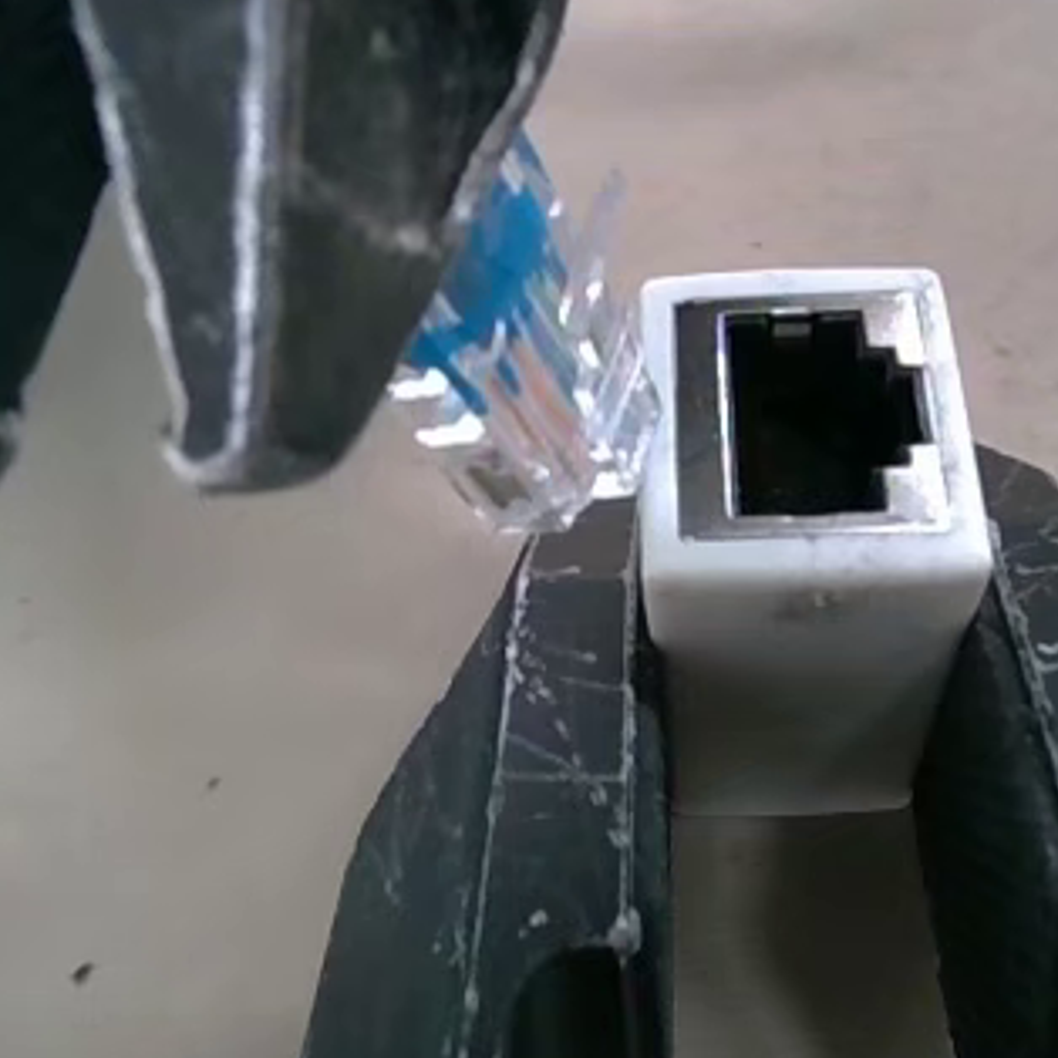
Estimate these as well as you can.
[INFO] the white coupler real width: 1.8 centimetres
[INFO] the white coupler real-world length: 3.4 centimetres
[INFO] estimated depth of the white coupler: 6.8 centimetres
